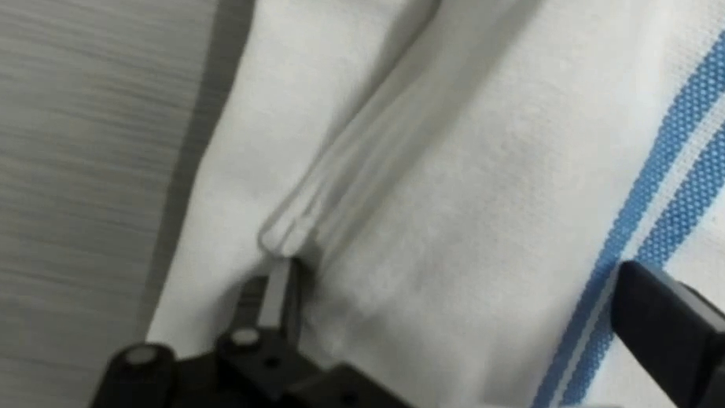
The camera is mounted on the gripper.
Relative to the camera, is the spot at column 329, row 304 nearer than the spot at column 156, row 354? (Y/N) N
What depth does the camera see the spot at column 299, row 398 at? 9.1 cm
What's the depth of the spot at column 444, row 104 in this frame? 14.1 cm
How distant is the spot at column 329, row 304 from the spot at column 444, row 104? 5.8 cm
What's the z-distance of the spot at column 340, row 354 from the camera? 15.1 cm
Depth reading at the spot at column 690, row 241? 16.2 cm
